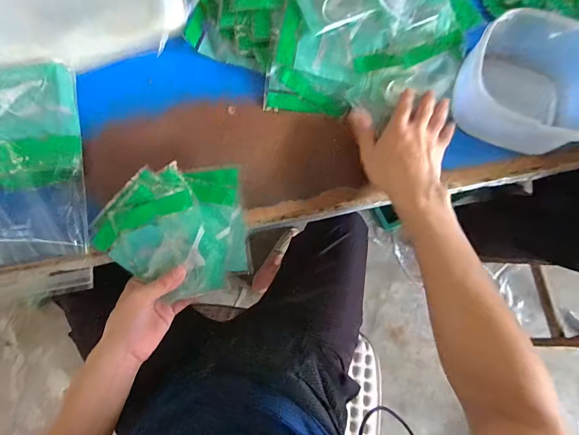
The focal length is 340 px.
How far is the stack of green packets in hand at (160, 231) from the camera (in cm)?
41.4
